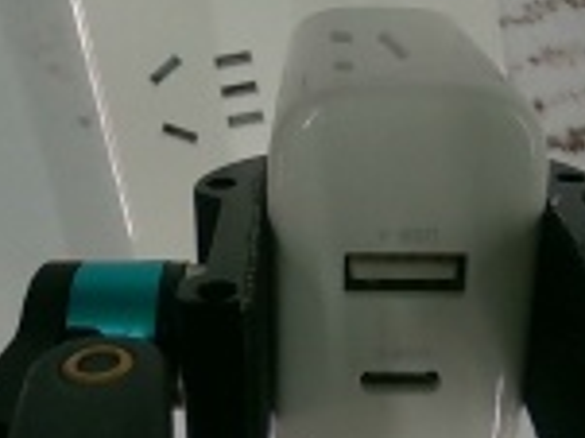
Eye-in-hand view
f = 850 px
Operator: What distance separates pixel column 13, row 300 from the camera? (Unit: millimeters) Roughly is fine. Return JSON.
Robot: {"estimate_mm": 223}
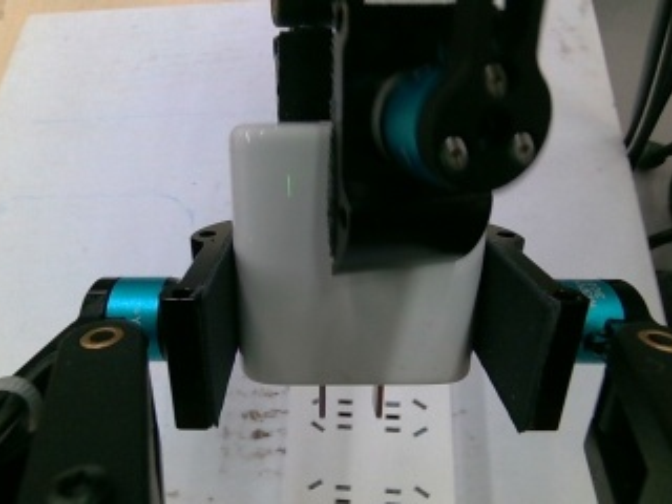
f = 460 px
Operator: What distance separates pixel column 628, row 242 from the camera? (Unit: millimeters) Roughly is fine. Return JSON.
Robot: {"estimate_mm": 300}
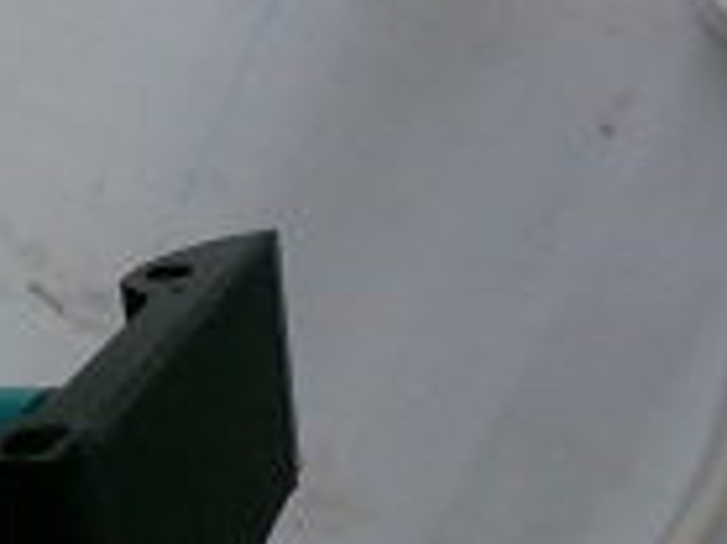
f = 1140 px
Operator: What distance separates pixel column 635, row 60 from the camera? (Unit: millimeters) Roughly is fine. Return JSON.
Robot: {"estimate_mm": 229}
